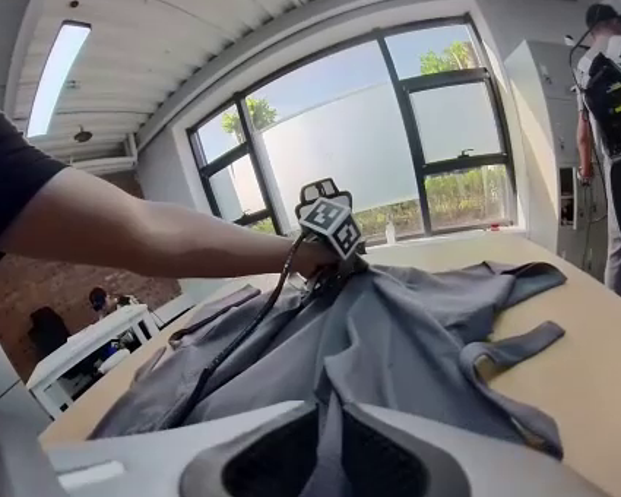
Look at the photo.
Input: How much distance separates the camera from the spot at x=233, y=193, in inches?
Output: Roughly 115.4 inches.
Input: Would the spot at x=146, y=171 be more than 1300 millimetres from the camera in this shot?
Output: Yes.
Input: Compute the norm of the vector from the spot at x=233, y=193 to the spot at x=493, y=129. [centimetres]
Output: Roughly 303.9 centimetres.
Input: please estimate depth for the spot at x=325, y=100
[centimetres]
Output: Roughly 221.5 centimetres.
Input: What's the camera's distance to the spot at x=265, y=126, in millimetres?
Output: Roughly 2534 millimetres.
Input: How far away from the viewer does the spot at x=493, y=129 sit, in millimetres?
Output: Roughly 1652 millimetres.
